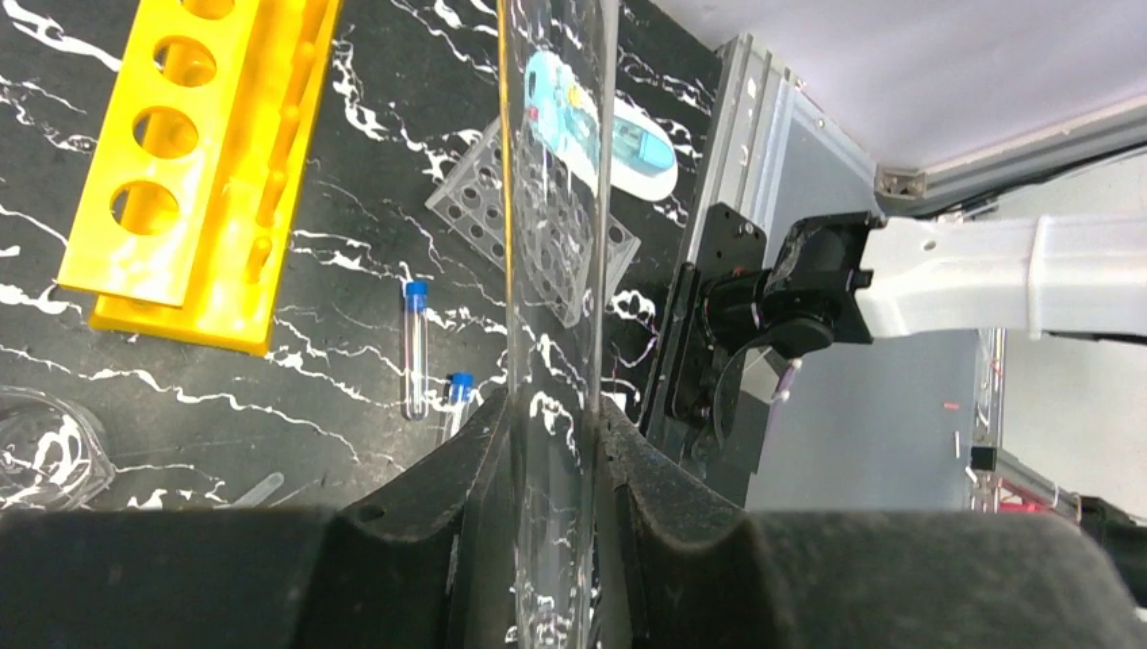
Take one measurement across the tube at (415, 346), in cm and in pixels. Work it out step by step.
Real size ≈ 8.4 cm
Opposite edges: (415, 281), (415, 419)
Apparent size = 419 − 281 = 138 px
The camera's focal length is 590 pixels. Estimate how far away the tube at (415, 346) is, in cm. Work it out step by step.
Depth = focal length × real size / apparent size = 590 × 8.4 / 138 = 35.9 cm
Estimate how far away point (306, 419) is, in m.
0.32
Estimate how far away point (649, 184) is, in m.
0.48
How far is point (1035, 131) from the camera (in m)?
0.59
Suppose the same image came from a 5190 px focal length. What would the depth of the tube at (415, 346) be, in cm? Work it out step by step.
Depth = focal length × real size / apparent size = 5190 × 8.4 / 138 = 315.9 cm
